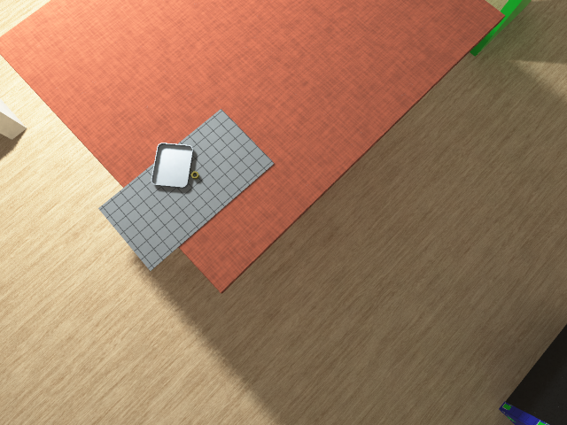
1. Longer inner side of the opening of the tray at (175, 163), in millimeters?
121mm
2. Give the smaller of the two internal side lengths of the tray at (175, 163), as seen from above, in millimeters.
97mm
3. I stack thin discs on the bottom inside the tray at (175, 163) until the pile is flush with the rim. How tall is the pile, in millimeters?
10mm
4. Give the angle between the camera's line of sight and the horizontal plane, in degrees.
77°
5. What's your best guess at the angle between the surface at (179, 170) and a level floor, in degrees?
0°
